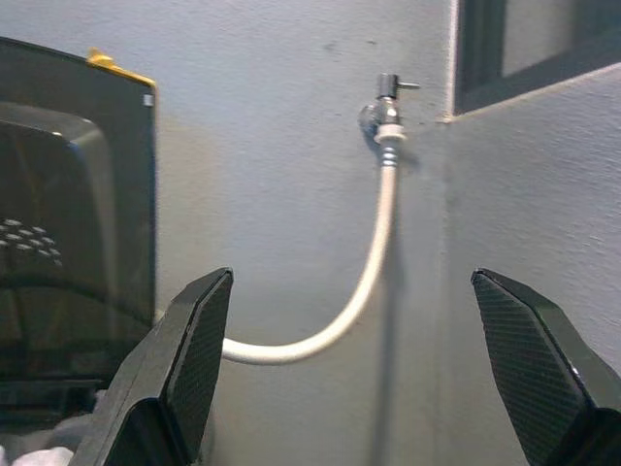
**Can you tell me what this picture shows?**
Two dark gripper fingers are in front of a grey wall with fittings on it, beside a dark translucent panel and the corner of a window.

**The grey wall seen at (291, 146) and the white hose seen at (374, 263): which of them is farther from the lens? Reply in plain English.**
Probably the grey wall.

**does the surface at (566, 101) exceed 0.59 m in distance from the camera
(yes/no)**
no

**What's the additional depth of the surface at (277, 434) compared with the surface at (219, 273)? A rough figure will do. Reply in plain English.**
The gap is 0.45 m.

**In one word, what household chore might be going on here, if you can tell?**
Laundry

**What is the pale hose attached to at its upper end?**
It hangs from the underside of a metal tap on the wall.

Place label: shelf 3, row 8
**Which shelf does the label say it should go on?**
Shelf 3

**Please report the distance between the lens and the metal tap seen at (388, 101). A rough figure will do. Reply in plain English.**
Roughly 0.48 m from the viewpoint.

